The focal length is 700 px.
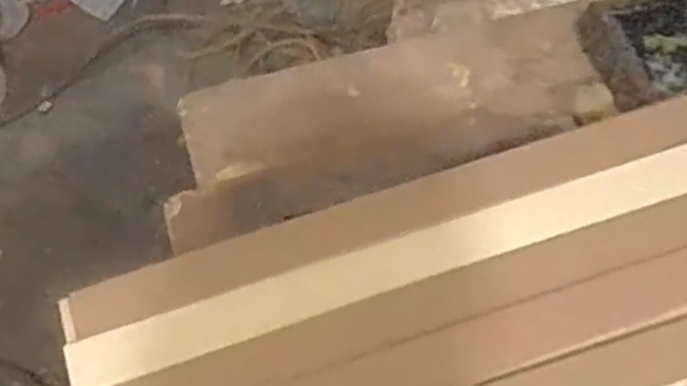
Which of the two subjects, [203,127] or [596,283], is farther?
[203,127]

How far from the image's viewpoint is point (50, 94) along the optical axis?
1.488 m

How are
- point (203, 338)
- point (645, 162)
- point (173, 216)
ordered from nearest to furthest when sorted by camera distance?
point (203, 338) < point (645, 162) < point (173, 216)

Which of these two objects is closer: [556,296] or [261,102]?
[556,296]

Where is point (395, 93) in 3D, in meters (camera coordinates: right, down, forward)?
(0.059, -0.114, 0.802)

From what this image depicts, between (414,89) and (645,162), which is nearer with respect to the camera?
(645,162)

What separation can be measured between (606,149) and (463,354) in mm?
211

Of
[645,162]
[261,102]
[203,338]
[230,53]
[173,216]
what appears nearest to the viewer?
[203,338]

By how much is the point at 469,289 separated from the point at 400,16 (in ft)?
1.458

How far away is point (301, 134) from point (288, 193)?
0.372 ft

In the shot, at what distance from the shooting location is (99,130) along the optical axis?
55.79 inches

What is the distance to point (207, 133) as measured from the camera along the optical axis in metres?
0.782

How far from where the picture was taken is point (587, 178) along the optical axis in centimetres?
60.0

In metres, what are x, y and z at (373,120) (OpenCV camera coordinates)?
(0.034, -0.082, 0.798)

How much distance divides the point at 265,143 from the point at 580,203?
1.141 ft

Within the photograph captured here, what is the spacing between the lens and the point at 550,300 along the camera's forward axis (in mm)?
579

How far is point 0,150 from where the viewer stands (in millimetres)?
1411

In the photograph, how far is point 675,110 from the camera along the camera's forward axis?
0.623 metres

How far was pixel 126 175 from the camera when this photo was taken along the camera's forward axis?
1.436 m

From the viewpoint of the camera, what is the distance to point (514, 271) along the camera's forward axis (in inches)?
22.93

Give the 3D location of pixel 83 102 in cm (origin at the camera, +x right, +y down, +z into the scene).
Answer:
(-55.1, -19.1, 143.9)

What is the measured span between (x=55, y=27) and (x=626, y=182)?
1335 millimetres

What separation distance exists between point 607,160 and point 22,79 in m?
1.334
